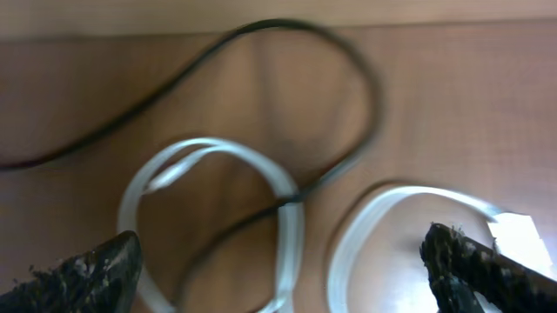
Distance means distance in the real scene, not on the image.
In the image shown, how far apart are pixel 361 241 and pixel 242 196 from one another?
7.1 centimetres

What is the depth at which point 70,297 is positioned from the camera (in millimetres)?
66

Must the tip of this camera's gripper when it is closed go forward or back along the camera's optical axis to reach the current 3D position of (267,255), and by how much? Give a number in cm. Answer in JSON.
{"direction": "forward", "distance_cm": 6.3}

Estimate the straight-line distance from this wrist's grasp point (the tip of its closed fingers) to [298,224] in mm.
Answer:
65

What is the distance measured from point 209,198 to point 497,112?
17.0 centimetres

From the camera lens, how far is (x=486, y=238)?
146 millimetres

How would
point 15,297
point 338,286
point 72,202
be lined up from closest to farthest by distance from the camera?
point 15,297 → point 338,286 → point 72,202

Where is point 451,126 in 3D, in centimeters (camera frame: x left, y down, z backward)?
(-9.8, -1.6, -15.7)

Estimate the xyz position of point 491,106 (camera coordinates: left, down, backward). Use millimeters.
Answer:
(-120, -27, -156)

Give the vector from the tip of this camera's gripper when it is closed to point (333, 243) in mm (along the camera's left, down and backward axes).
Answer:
(-32, 14, -60)

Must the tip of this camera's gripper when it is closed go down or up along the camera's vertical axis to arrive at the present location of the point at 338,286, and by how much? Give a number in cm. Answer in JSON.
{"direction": "down", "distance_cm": 3.6}

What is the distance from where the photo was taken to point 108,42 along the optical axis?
190mm

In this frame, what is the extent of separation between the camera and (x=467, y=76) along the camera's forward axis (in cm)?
16.0

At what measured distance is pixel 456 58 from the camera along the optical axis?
0.162 metres

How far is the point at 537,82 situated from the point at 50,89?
0.985 feet

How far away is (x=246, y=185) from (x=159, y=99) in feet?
0.260

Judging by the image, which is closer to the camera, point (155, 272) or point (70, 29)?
point (155, 272)

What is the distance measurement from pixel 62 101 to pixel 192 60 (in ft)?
0.307

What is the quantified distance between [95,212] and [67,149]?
0.152ft

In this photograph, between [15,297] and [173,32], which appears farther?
[173,32]

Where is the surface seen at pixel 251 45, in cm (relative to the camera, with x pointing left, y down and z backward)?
(1.6, -6.9, -17.8)

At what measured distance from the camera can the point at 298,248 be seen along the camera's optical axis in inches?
6.15

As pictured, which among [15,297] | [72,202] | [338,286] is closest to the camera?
[15,297]

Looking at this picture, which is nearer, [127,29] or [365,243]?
[365,243]

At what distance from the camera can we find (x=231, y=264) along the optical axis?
0.159 m

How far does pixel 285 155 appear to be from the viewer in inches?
6.49

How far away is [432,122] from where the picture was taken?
0.158 metres
